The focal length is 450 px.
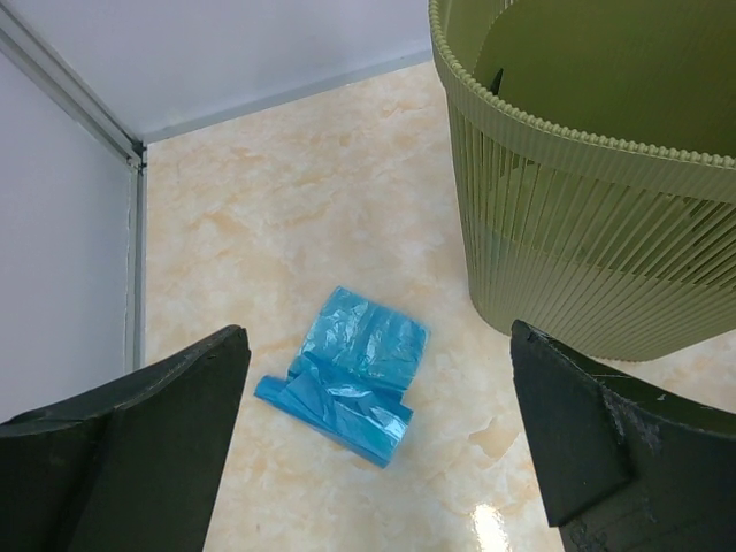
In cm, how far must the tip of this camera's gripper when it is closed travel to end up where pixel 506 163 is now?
9.4

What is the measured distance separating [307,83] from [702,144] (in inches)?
18.20

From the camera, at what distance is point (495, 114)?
0.520 feet

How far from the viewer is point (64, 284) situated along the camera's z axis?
1.510ft

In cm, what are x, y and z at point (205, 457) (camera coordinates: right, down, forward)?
(-4.3, 4.6, 11.3)

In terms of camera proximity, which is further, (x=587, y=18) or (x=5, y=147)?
(x=5, y=147)

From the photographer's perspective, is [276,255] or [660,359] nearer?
[660,359]

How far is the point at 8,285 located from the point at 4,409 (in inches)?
4.30

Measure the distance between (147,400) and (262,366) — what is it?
0.374 m

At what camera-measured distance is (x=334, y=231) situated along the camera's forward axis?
0.498 m

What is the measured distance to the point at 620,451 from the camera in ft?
0.262

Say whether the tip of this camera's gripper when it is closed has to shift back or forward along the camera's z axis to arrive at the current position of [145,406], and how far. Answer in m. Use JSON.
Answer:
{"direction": "back", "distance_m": 0.064}

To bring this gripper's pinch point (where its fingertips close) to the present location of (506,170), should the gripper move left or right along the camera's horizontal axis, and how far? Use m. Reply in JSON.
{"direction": "right", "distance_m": 0.056}

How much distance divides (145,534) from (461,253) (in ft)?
1.333

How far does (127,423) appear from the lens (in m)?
0.079

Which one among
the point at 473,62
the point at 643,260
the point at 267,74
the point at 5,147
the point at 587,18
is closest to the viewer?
the point at 643,260

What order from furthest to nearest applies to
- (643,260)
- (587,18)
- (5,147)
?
(5,147)
(587,18)
(643,260)

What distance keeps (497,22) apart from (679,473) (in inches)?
12.55

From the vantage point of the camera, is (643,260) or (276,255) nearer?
(643,260)

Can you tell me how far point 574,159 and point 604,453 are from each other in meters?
0.102

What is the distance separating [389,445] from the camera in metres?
0.377

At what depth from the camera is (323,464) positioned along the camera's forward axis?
15.79 inches

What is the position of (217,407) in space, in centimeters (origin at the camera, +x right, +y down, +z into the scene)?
(-4.2, 3.5, 12.1)

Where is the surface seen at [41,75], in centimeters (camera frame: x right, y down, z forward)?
(-37.2, -22.5, 49.8)

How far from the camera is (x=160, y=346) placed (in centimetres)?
47.7

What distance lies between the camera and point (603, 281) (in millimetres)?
242

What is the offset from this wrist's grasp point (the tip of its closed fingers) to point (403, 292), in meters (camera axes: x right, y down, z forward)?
(0.029, -0.003, 0.306)
